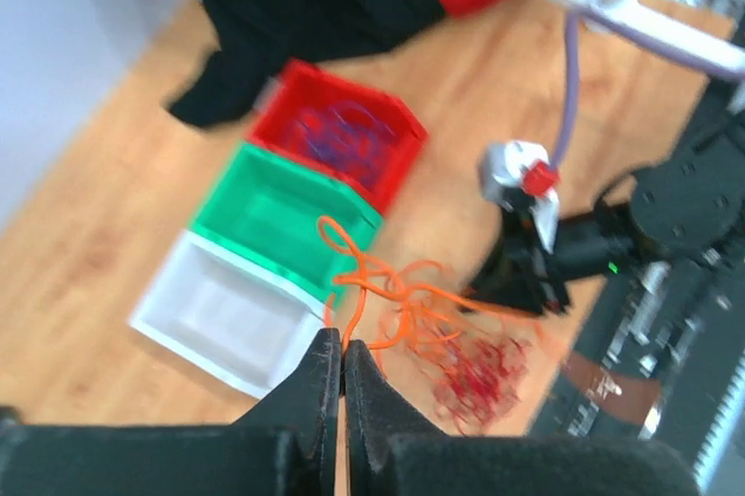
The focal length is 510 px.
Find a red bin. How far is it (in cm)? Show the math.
Pixel: (341, 128)
Endpoints: (274, 94), (410, 167)
Apparent size = √((410 - 274)² + (167 - 94)²) = 154 px
True size ≈ 18.3 cm
Distance = focal length × true size / apparent size = 510 × 18.3 / 154 = 60.6 cm
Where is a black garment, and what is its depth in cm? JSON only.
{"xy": [316, 28], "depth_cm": 68.2}
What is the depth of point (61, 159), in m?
0.707
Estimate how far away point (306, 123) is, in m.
0.655
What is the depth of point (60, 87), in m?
0.660
